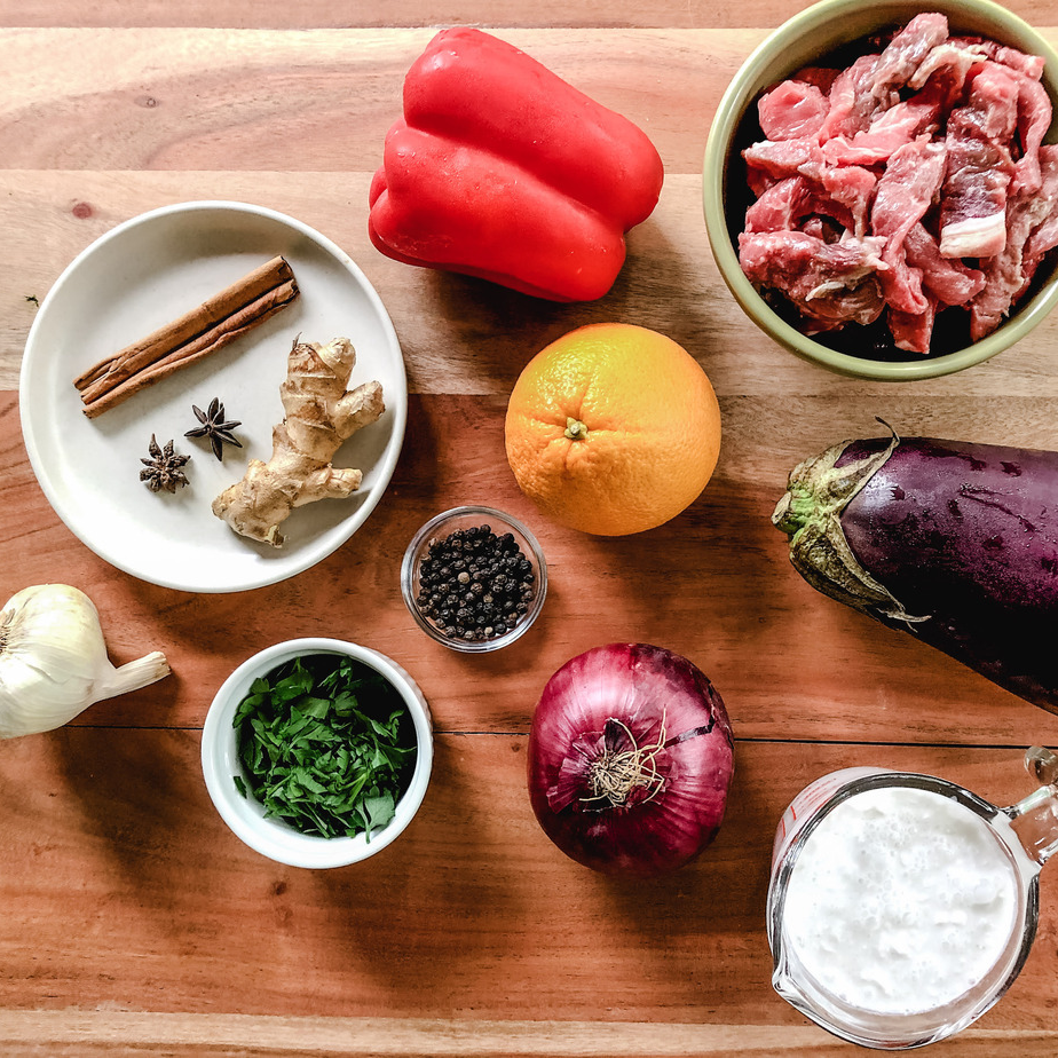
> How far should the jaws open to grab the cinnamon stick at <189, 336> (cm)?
It's about 1.8 cm across.
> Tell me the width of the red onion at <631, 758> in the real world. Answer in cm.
roughly 7.2 cm
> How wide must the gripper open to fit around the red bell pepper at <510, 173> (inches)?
Just about 3.4 in.
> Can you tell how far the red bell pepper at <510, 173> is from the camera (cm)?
About 43.7 cm.
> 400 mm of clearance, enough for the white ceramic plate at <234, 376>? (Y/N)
Y
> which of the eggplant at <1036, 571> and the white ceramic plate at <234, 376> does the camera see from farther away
It would be the white ceramic plate.
